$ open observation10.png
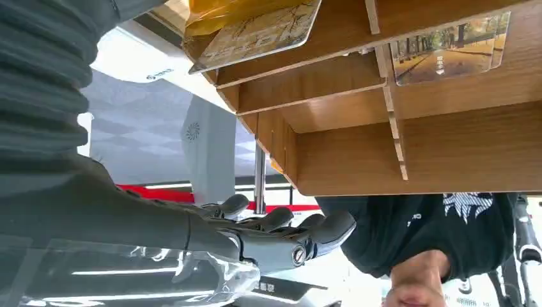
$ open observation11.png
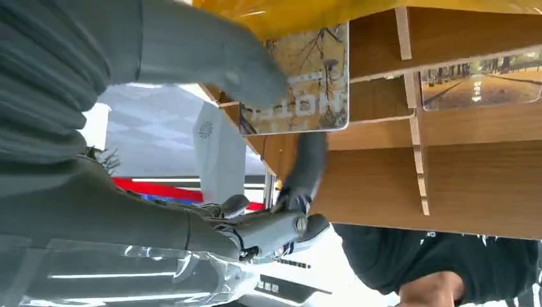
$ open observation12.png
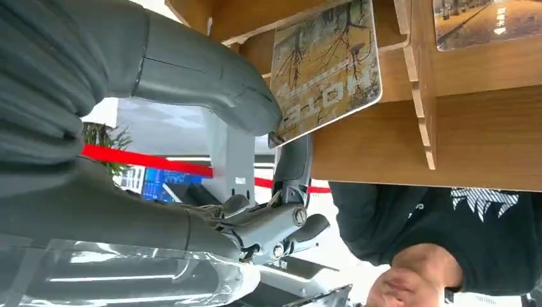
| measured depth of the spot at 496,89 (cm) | 16.9 |
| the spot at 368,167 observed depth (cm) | 20.3 |
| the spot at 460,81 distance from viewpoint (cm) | 17.1 |
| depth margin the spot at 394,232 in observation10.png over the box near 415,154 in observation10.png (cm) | 44.9 |
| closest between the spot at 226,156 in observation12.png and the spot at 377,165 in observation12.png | spot at 377,165 in observation12.png |
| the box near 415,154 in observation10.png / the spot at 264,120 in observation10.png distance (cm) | 12.2 |
